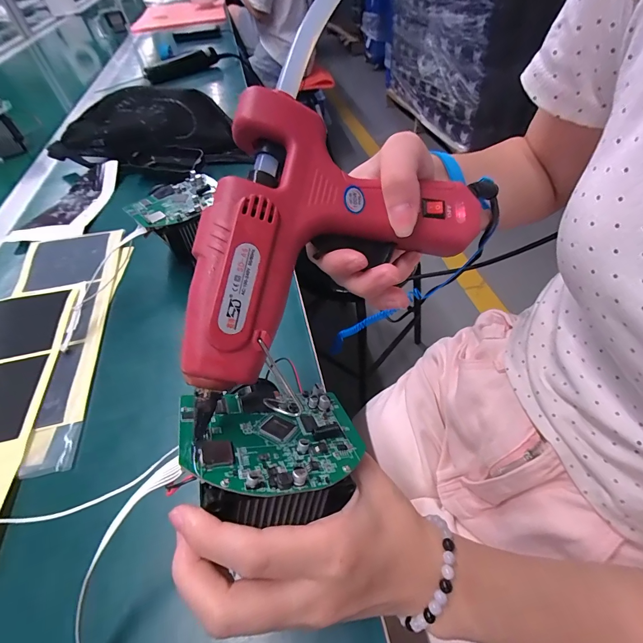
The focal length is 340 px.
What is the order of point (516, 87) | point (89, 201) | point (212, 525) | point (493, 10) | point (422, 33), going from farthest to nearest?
point (422, 33) → point (516, 87) → point (493, 10) → point (89, 201) → point (212, 525)

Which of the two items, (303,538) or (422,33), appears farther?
(422,33)

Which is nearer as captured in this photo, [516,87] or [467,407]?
[467,407]

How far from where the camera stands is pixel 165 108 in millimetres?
500

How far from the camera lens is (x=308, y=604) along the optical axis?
0.135 metres

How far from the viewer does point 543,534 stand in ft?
0.834

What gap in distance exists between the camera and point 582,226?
193 mm

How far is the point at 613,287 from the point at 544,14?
6.198 feet

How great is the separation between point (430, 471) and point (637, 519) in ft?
0.533

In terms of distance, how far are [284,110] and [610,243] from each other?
184mm

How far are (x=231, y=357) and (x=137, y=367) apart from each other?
187mm

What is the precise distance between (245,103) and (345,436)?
0.572 ft

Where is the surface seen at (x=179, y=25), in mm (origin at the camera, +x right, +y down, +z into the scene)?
(-591, -1229, 1397)

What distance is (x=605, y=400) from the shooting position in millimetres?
231

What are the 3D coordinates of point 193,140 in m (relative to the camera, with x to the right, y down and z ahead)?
(-0.198, -0.280, 0.520)

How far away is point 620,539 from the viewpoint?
23.6 cm

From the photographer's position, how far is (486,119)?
1.788 m

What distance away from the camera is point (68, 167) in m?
0.550

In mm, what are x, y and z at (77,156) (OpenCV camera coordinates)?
(-370, -251, 512)

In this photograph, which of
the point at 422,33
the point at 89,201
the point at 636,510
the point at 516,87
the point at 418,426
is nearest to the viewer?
the point at 636,510

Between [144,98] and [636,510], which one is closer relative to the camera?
[636,510]

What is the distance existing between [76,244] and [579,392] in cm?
52.3

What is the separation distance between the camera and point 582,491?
0.811 ft
